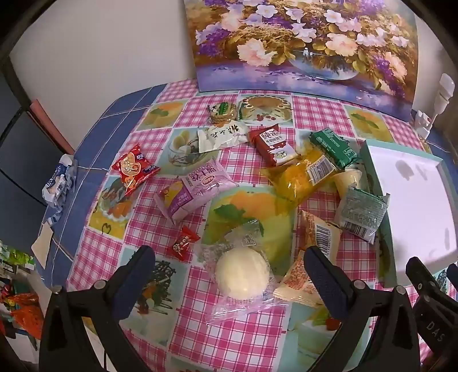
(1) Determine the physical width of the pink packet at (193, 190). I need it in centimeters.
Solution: 4.5
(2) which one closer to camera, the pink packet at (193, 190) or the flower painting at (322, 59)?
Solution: pink packet
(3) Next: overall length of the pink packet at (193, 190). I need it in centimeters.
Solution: 10.1
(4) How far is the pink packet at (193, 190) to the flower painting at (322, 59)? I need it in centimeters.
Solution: 38.4
